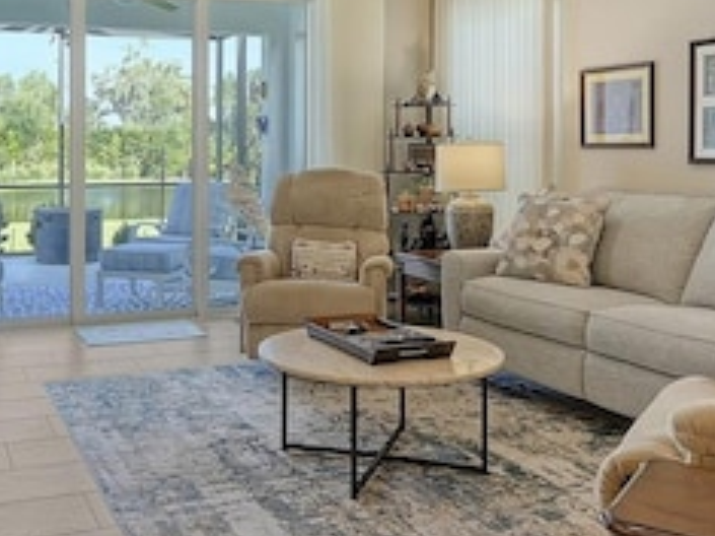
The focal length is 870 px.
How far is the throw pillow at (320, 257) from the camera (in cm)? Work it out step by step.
Edge pixels: (290, 258), (357, 261)
Actual span ≈ 37.4 cm
Span in the image = sqrt((357 - 290)^2 + (261 - 258)^2) = 67 px
Depth = focal length * actual span / span in the image = 870 * 37.4 / 67 = 485.6 cm
